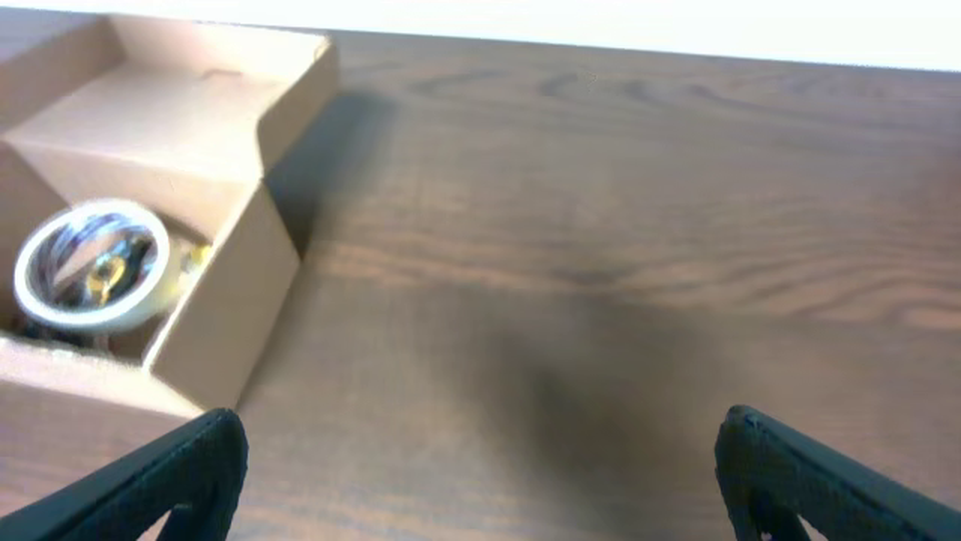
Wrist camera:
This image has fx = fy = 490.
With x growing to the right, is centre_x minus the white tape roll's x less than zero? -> No.
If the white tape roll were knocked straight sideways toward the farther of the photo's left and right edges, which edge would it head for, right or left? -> Right.
